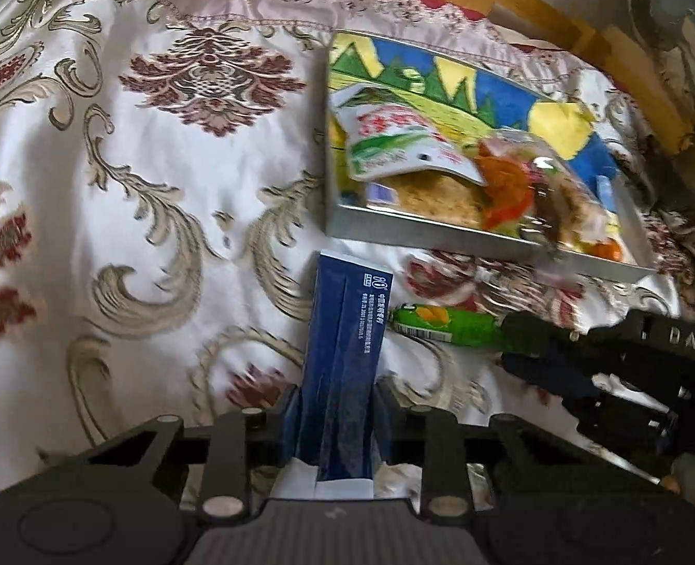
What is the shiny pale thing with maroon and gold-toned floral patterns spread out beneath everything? It is a patterned fabric cover, like a bedspread or tablecloth.
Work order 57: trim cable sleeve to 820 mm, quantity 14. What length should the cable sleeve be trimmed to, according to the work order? The cable sleeve should be trimmed to 820 mm.
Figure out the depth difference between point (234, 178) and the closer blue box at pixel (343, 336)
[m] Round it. 0.08 m
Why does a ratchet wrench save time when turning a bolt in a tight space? It turns the bolt in one direction and swings back freely, so you needn't lift it off and reposition it.
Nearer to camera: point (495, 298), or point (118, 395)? point (118, 395)
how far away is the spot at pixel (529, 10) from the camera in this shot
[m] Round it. 0.47 m
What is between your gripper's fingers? A long, dark blue package with small white printing is between my fingers.
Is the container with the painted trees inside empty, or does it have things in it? It has several things in it, including some packets.
